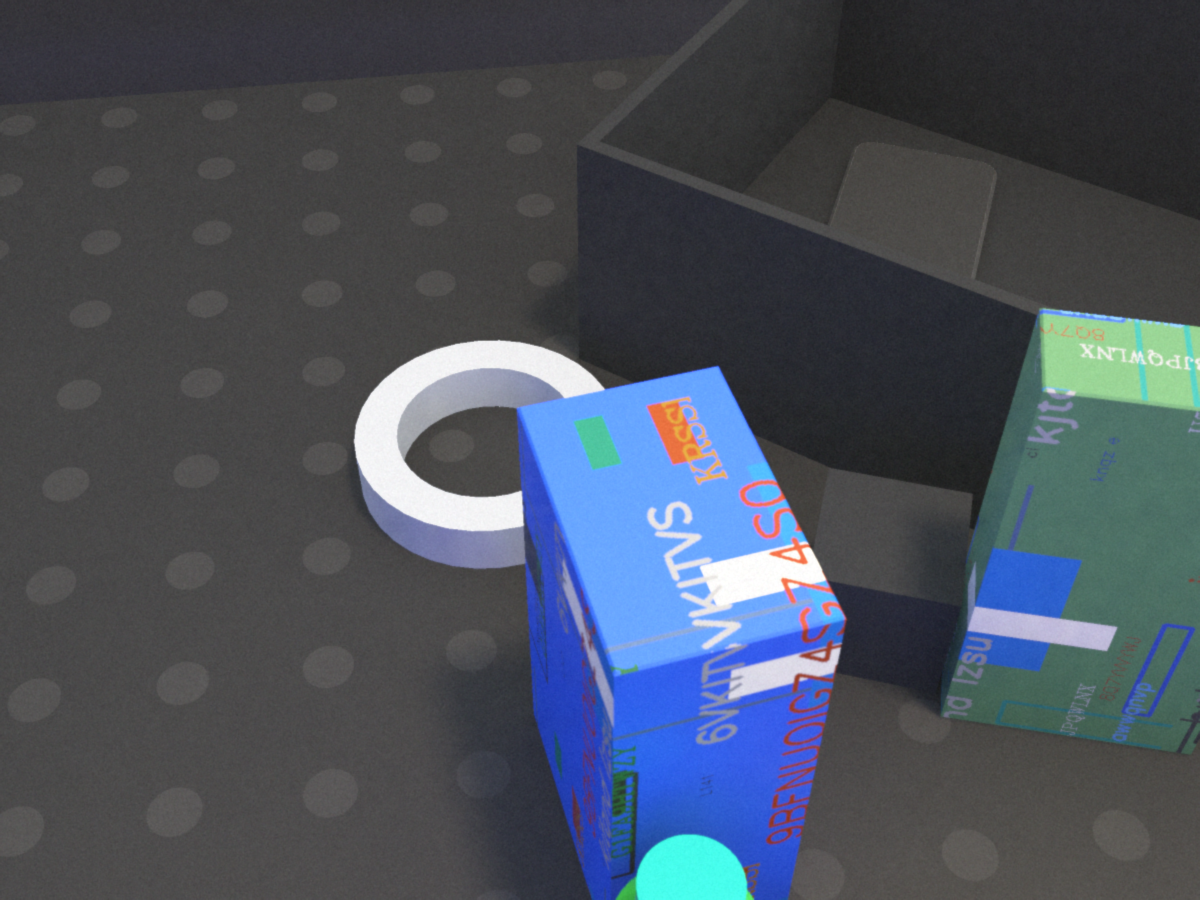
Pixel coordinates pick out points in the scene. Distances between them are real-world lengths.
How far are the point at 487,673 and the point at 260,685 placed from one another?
0.09 meters

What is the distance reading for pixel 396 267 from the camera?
0.73m

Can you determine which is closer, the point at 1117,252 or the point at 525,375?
the point at 525,375

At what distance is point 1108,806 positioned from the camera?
20.66 inches

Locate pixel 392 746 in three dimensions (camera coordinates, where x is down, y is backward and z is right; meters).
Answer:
(0.110, -0.541, -0.077)

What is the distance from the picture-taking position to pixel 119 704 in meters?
0.55

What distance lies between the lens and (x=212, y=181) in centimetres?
77.6

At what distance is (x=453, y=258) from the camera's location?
0.73m

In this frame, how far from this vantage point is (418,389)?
0.64 m

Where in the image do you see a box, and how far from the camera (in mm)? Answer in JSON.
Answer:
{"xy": [672, 629], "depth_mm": 375}

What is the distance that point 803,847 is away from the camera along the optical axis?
1.685 ft

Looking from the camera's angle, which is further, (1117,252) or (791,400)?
(1117,252)

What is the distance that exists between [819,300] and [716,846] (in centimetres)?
24.7

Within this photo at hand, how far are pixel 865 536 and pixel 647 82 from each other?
22.2 centimetres

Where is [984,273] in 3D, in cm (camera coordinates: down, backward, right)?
(-8.7, -72.1, 19.0)

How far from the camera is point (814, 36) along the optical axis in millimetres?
765

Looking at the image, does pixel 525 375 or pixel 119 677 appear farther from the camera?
pixel 525 375

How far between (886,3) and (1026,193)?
124 millimetres
